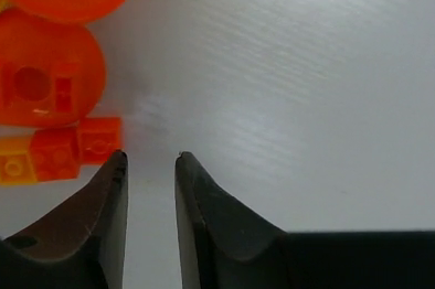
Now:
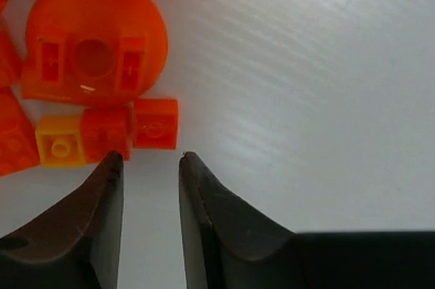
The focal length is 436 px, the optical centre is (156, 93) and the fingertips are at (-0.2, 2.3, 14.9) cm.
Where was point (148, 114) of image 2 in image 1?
[91, 132]
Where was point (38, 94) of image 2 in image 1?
out of view
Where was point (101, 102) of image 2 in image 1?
[46, 123]
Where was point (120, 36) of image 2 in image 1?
[56, 63]
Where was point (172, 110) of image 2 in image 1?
[114, 128]
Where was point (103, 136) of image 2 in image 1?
[50, 155]
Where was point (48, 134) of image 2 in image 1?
[1, 154]
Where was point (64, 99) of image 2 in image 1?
[13, 122]
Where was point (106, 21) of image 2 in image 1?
[41, 49]
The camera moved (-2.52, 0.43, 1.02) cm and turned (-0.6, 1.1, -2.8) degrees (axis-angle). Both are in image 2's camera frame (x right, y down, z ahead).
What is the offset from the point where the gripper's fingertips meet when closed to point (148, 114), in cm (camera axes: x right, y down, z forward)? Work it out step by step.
Same point in image 1: (91, 132)
Lens distortion: small
With the camera's turn undone = (91, 132) rotated by (0.6, -1.1, 2.8) degrees = (81, 124)
Shift in x = 81 - 148 = -67 px
Pixels from centre = 81 - 156 = -75 px
Depth = (focal length · move right - pixels from centre · move ahead) / shift = (436 · (-2.52) - (-75) · 1.02) / (-67) = (-1098.72 - (-76.5)) / (-67) = -1022.22 / (-67) = 15.3 cm
Right of the camera = (x - centre x) · depth / focal length = (148 - 156) · 15.3 / 436 = -0.3 cm
Down from the camera = (y - centre y) · depth / focal length = (114 - 93) · 15.3 / 436 = 0.7 cm
Offset = (right, down, depth) - fingertips = (-0.3, 0.7, 15.3) - (-0.2, 2.3, 14.9) = (-0.1, -1.6, 0.4) cm
Between the fingers? maybe
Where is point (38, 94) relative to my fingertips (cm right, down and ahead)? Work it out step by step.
Same point in image 1: out of view, so can't triangulate
Depth ≈ 14.7 cm
Right of the camera = (x - centre x) · depth / focal length = (38 - 156) · 14.7 / 436 = -4.0 cm
Down from the camera = (y - centre y) · depth / focal length = (94 - 93) · 14.7 / 436 = 0.0 cm
Offset = (right, down, depth) - fingertips = (-4.0, 0.0, 14.7) - (-0.2, 2.3, 14.9) = (-3.8, -2.3, -0.2) cm
Between the fingers? no
